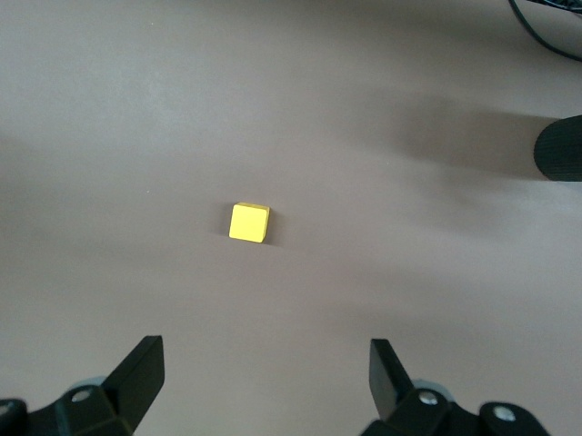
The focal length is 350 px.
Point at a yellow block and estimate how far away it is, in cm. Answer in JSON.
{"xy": [249, 222], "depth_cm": 51.4}
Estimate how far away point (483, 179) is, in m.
0.549
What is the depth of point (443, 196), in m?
0.554
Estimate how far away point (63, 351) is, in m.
0.601
